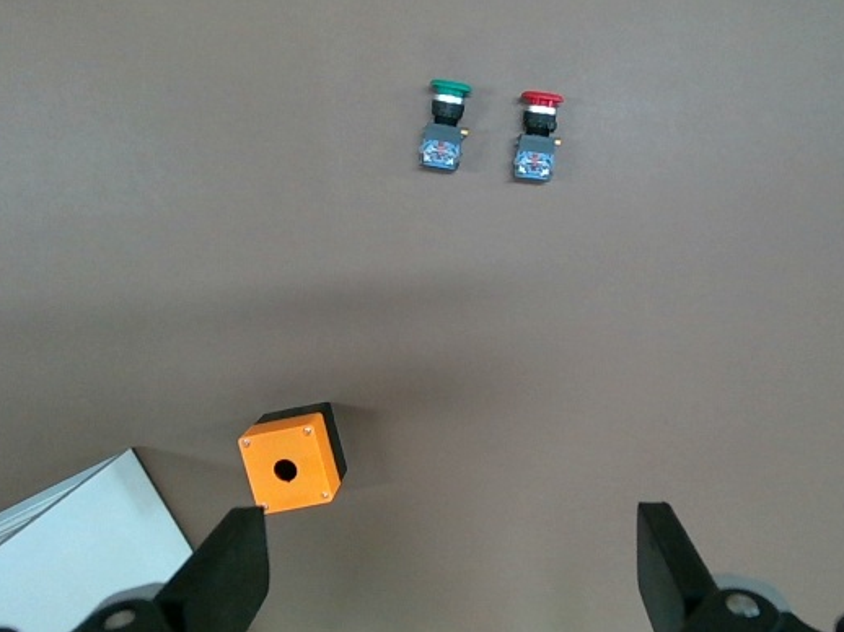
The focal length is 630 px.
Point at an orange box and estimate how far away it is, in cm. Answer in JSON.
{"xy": [292, 455], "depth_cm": 57.8}
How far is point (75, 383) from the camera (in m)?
0.634
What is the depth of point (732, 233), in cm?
60.7
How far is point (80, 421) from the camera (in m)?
0.641
